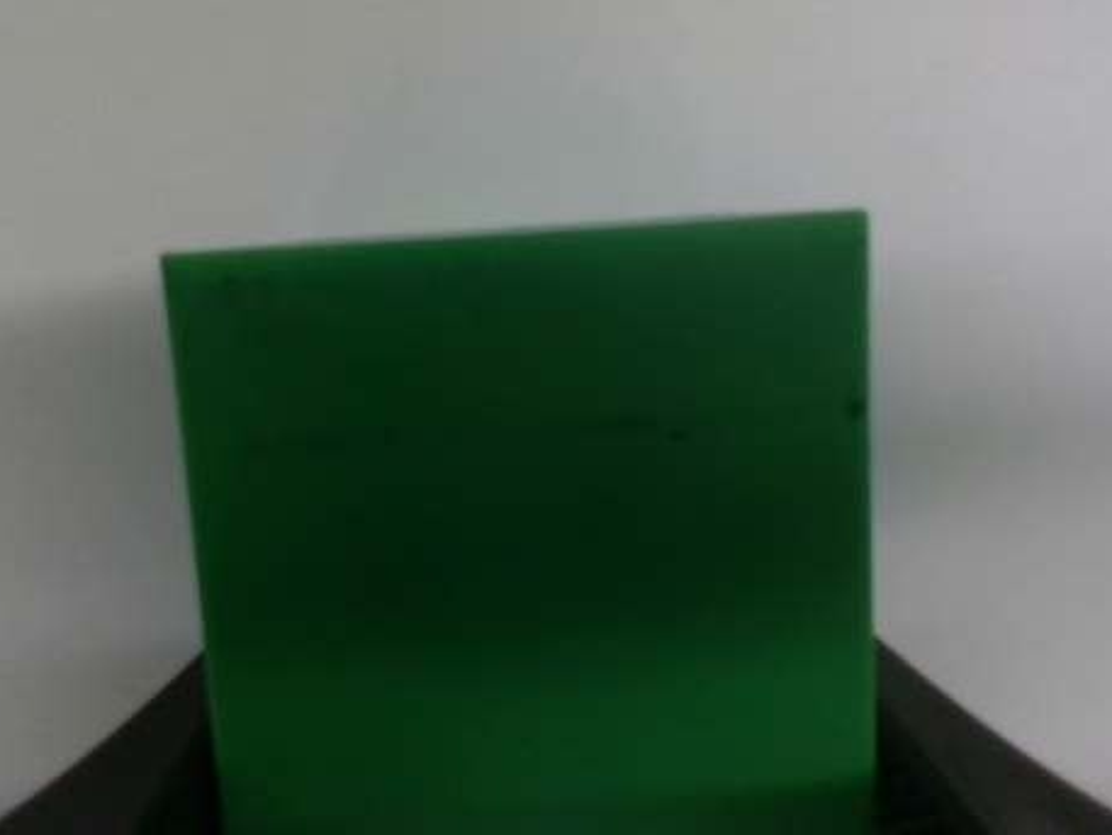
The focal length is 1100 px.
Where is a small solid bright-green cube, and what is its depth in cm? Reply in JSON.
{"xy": [526, 424], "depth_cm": 8.5}
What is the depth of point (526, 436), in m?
0.09
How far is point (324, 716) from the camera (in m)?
0.09
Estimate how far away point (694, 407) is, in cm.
8.4
